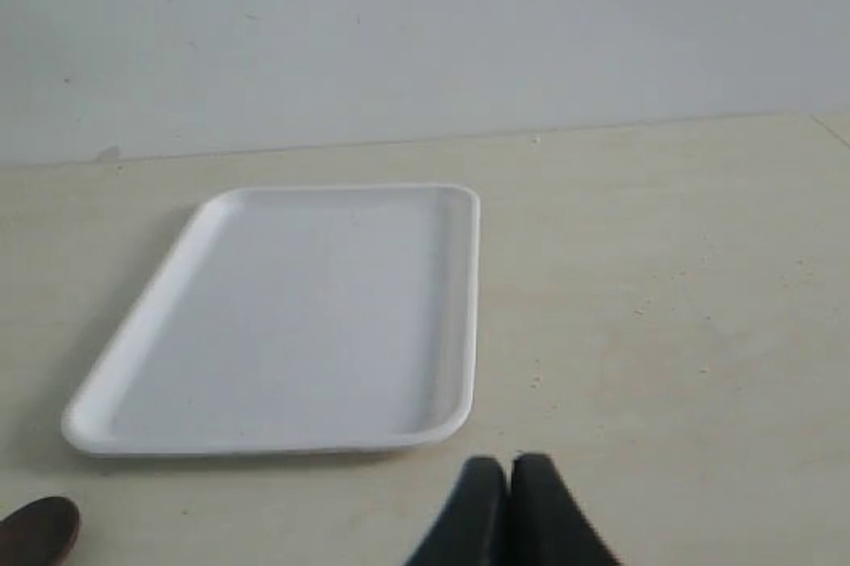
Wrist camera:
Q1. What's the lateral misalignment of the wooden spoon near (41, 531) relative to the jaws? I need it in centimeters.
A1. left 19 centimeters

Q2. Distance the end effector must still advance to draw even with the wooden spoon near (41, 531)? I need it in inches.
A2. 7 inches

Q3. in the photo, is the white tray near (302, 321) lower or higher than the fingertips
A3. higher

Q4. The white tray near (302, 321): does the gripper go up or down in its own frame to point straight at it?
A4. down

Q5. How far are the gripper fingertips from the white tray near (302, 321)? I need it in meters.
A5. 0.36 meters

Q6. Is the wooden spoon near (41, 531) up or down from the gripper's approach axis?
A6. down

